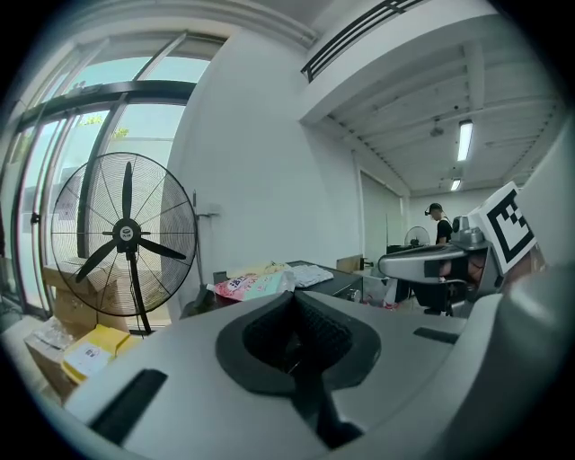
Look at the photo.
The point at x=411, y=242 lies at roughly 2.72 meters from the camera.
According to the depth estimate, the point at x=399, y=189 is 3.49 meters from the camera.
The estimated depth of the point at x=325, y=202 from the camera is 1.52 meters.
